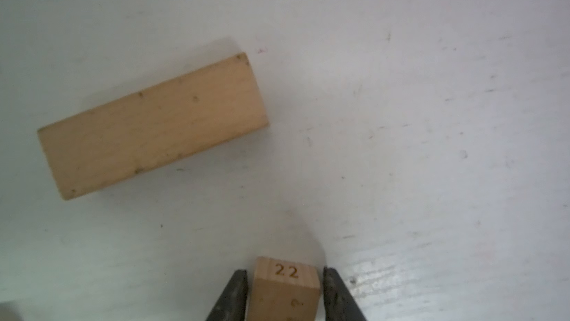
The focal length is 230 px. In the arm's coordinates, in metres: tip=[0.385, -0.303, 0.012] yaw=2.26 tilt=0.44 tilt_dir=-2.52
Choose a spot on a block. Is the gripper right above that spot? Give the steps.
Block: at (144, 130)
Where the gripper would land: (289, 281)
Error right in the picture ≈ -0.050 m
Error up in the picture ≈ 0.057 m
Picture right, in the arm's axes = (cos(yaw), sin(yaw)) = (cos(2.26), sin(2.26)) = (-0.636, 0.772)
Picture up, in the arm's axes = (-sin(yaw), cos(yaw)) = (-0.772, -0.636)
Move = error right * picture right + error up * picture up = -0.050 * (-0.636, 0.772) + 0.057 * (-0.772, -0.636) = (-0.012, -0.075) m
Goal = tip + move = (0.385, -0.303) + (-0.012, -0.075) = (0.373, -0.378) m
Distance to move = sqrt((-0.012)^2 + (-0.075)^2) = 0.076 m
Lined up (within 0.02 m)? 0.076 >= 0.02, so no
